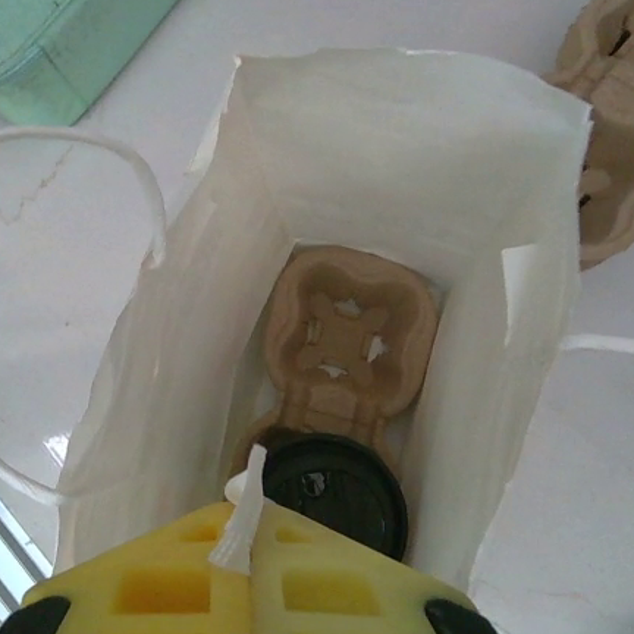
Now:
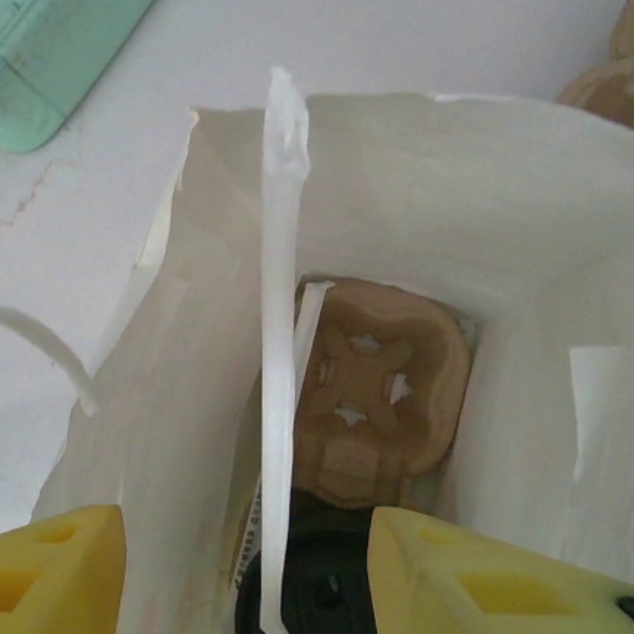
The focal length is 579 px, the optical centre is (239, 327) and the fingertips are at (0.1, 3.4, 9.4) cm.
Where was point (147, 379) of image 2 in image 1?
[181, 277]
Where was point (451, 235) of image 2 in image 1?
[420, 177]
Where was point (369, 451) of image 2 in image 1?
[348, 394]
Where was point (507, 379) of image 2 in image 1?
[464, 318]
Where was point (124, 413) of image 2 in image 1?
[164, 297]
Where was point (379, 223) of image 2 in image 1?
[366, 169]
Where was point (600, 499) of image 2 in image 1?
[520, 346]
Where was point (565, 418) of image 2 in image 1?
[501, 308]
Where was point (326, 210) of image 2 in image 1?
[325, 156]
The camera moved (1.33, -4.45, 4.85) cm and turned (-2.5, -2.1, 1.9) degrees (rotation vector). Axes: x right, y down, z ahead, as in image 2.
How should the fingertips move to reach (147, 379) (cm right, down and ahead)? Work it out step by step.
In image 1: (181, 277)
Lens distortion: small
Without the rotation = (181, 277) rotated by (2.5, 2.1, -1.9) degrees = (200, 253)
Parallax in y = 253 − 379 = -126 px
Pixels from centre = 253 − 327 = -74 px
Depth = (focal length × move down − pixels from centre × move ahead) / parallax = (579 × (-4.45) − (-74) × 4.85) / (-126) = (-2576.55 − (-358.9)) / (-126) = -2217.65 / (-126) = 17.6 cm
Right of the camera = (x − centre x) × depth / focal length = (147 − 239) × 17.6 / 579 = -2.8 cm
Down from the camera = (y − centre y) × depth / focal length = (379 − 327) × 17.6 / 579 = 1.6 cm
Offset = (right, down, depth) − fingertips = (-2.8, 1.6, 17.6) − (0.1, 3.4, 9.4) = (-2.9, -1.8, 8.2) cm
Would closing now pinch that exact spot? no
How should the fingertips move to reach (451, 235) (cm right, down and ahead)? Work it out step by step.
In image 1: (420, 177)
Lens distortion: small
Without the rotation = (420, 177) rotated by (2.5, 2.1, -1.9) degrees = (440, 141)
Parallax in y = 141 − 235 = -94 px
Pixels from centre = 141 − 327 = -186 px
Depth = (focal length × move down − pixels from centre × move ahead) / parallax = (579 × (-4.45) − (-186) × 4.85) / (-94) = (-2576.55 − (-902.1)) / (-94) = -1674.45 / (-94) = 17.8 cm
Right of the camera = (x − centre x) × depth / focal length = (451 − 239) × 17.8 / 579 = 6.5 cm
Down from the camera = (y − centre y) × depth / focal length = (235 − 327) × 17.8 / 579 = -2.8 cm
Offset = (right, down, depth) − fingertips = (6.5, -2.8, 17.8) − (0.1, 3.4, 9.4) = (6.4, -6.2, 8.4) cm
Would closing now pinch that exact spot? no
